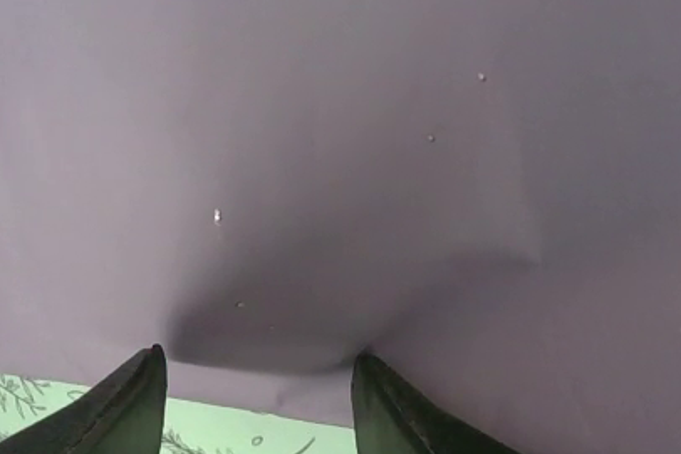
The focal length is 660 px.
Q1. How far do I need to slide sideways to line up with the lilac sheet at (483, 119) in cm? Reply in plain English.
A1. Taken left-right from the claw, the lilac sheet at (483, 119) is located 4.0cm right.

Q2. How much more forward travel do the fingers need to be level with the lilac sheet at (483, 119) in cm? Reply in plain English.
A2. Counting only the direction the gripper points, the lilac sheet at (483, 119) is ahead of the jaw tips by 1.5cm.

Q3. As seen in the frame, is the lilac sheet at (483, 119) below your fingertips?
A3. No.

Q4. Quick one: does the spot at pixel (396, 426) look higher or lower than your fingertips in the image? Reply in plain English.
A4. The spot at pixel (396, 426) is lower in the image.

